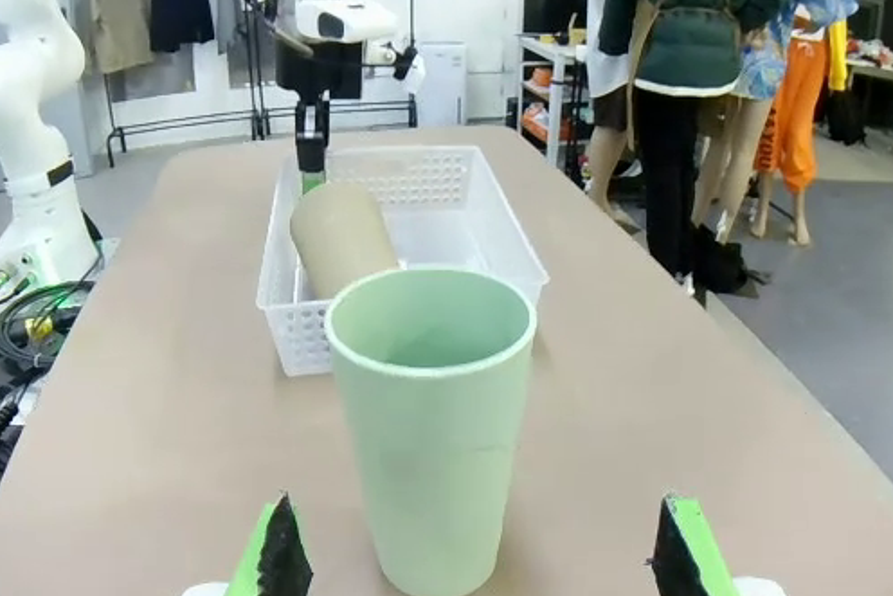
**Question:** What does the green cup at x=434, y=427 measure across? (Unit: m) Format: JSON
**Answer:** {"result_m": 0.073}

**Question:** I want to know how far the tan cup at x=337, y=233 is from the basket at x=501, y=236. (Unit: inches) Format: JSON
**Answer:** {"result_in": 6.1}

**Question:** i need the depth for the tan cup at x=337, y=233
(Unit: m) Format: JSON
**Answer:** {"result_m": 0.508}

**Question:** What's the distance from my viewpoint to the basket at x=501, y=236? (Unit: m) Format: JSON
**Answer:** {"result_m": 0.587}

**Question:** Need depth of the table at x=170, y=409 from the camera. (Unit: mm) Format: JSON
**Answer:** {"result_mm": 446}

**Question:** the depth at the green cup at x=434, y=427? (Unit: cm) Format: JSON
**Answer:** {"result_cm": 24.6}

